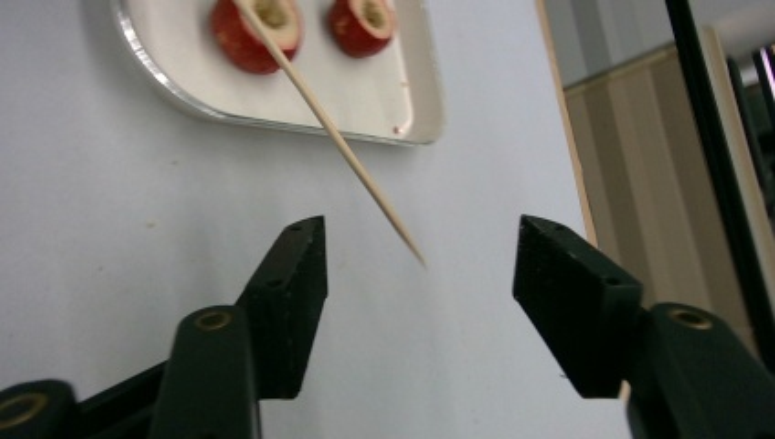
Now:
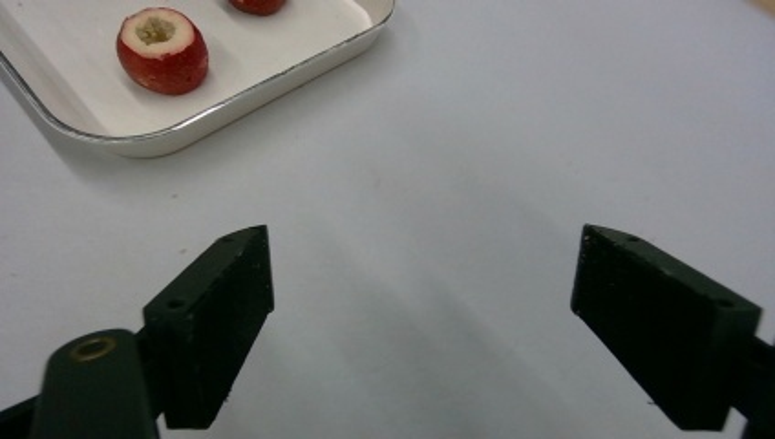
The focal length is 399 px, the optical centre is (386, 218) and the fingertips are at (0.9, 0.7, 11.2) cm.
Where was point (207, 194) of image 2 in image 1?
[203, 181]
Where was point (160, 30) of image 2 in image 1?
[268, 9]
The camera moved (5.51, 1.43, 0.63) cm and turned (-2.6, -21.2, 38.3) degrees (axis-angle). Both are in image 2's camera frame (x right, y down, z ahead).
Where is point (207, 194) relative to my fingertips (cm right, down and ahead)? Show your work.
Match in image 1: (203, 181)
Lens distortion: small
Without the rotation = (203, 181) rotated by (2.6, 21.2, -38.3) degrees = (362, 233)
Shift in x = 362 - 207 = 155 px
Pixels from centre = 362 - 386 = -24 px
Depth = (focal length * move right - pixels from centre * move ahead) / shift = (399 * 5.51 - (-24) * 0.63) / 155 = (2198.49 - (-15.12)) / 155 = 2213.61 / 155 = 14.3 cm
Right of the camera = (x - centre x) * depth / focal length = (207 - 386) * 14.3 / 399 = -6.4 cm
Down from the camera = (y - centre y) * depth / focal length = (194 - 218) * 14.3 / 399 = -0.9 cm
From the fingertips = (right, down, depth) - fingertips = (-6.4, -0.9, 14.3) - (0.9, 0.7, 11.2) = (-7.3, -1.6, 3.1) cm
Between the fingers? no
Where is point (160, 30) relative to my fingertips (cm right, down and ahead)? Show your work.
Match in image 1: (268, 9)
Lens distortion: small
Without the rotation = (268, 9) rotated by (2.6, 21.2, -38.3) degrees = (307, 72)
Shift in x = 307 - 160 = 147 px
Pixels from centre = 307 - 386 = -79 px
Depth = (focal length * move right - pixels from centre * move ahead) / shift = (399 * 5.51 - (-79) * 0.63) / 147 = (2198.49 - (-49.77)) / 147 = 2248.26 / 147 = 15.3 cm
Right of the camera ≈ -8.8 cm
Down from the camera ≈ -7.3 cm
From the fingertips = (right, down, depth) - fingertips = (-8.8, -7.3, 15.3) - (0.9, 0.7, 11.2) = (-9.7, -8.0, 4.1) cm
Between the fingers? no
